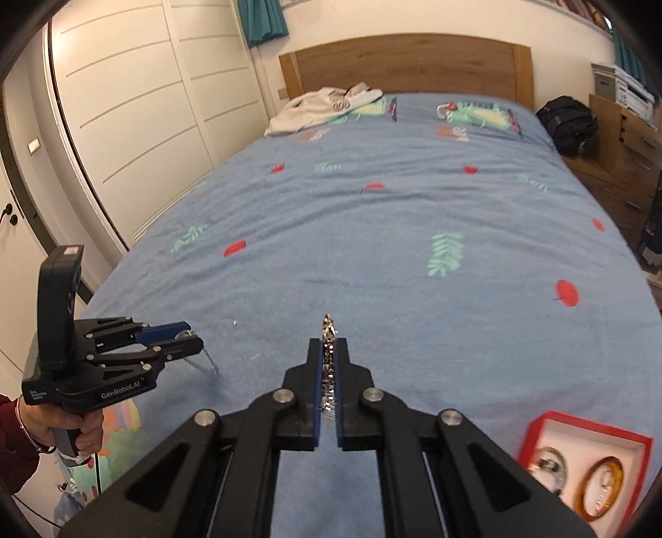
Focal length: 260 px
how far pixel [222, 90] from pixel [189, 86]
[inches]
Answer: Looks like 10.8 inches.
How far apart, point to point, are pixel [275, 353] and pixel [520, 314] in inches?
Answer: The distance is about 11.7 inches.
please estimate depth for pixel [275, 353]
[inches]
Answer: I'd say 10.8 inches.
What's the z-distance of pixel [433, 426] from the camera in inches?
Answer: About 2.6 inches.
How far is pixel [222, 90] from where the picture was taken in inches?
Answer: It's about 45.7 inches away.
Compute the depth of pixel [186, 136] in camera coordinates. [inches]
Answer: Looks like 41.3 inches.
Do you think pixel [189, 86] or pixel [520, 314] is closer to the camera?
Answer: That would be pixel [520, 314].
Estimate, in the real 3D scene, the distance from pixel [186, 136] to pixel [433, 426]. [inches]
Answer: About 58.7 inches, straight-line.
